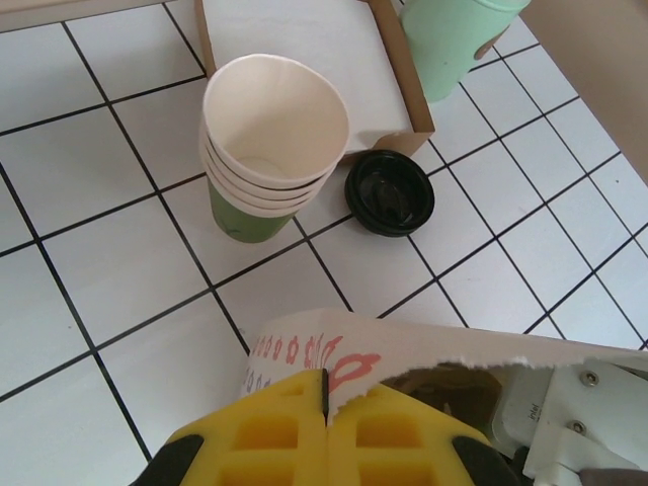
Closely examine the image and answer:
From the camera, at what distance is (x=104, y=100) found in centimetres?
36.9

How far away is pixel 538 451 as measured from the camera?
0.132m

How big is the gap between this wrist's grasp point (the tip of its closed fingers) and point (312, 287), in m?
0.278

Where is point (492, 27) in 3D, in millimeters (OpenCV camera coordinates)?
(169, -216, 394)

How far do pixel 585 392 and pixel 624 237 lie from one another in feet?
1.611

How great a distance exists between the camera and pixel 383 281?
394 mm

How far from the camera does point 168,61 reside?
1.319ft

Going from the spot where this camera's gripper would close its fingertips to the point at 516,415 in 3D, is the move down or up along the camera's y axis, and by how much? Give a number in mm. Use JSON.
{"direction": "down", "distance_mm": 27}

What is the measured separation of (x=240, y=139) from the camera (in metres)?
0.304

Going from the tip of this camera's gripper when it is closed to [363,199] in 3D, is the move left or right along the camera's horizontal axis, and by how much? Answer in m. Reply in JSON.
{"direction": "right", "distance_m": 0.039}

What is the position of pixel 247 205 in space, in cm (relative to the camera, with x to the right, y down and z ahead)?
(-4.8, -2.6, 26.0)

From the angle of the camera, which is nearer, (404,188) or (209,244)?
(209,244)

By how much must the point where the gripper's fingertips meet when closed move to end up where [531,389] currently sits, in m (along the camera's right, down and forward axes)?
(0.075, 0.019, 0.052)

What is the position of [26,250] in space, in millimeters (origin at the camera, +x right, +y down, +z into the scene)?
(-232, 4, 311)

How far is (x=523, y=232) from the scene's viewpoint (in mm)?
470

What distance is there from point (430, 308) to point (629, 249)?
31.7cm

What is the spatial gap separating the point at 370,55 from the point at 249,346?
1.106ft

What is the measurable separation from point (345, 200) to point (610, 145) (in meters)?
0.435

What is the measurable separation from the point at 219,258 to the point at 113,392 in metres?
0.131

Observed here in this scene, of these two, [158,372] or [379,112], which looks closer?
[158,372]

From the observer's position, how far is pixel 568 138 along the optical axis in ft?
1.804

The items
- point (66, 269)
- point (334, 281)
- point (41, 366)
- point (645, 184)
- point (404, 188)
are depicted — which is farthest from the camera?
point (645, 184)

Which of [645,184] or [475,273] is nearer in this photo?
[475,273]

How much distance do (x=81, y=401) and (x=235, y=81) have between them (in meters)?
0.252

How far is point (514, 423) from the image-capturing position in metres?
0.143

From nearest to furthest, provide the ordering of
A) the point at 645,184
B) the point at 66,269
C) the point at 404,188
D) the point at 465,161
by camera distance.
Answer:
the point at 66,269
the point at 404,188
the point at 465,161
the point at 645,184

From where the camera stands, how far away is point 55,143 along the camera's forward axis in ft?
1.127
